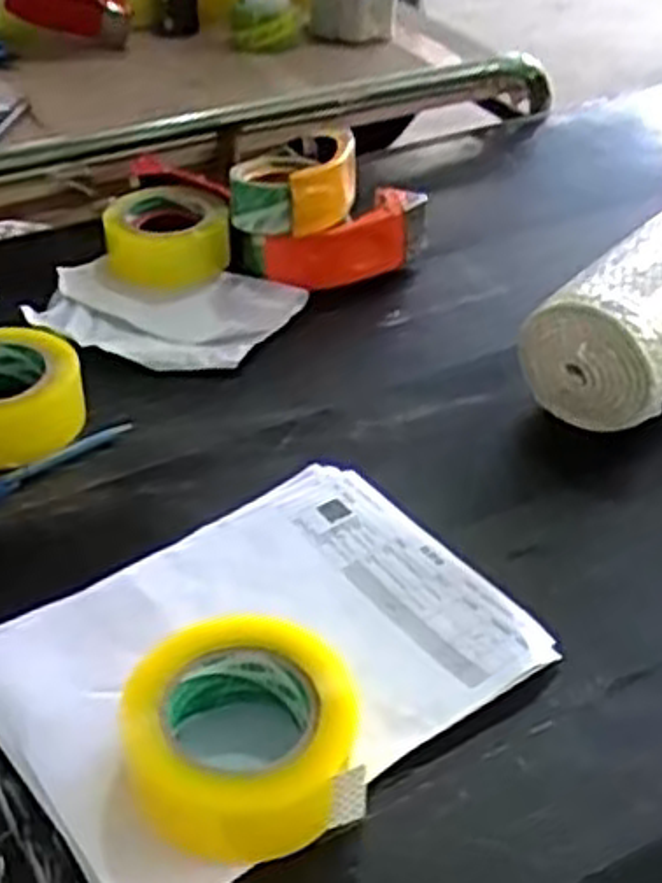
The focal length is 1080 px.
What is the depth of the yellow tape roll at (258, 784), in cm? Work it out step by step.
Edge pixels: (243, 613), (243, 865)
Real span ≈ 13.6 cm
Span in the image = 865 - 613 = 252 px
Depth = focal length · real span / span in the image = 1080 · 13.6 / 252 = 58.3 cm
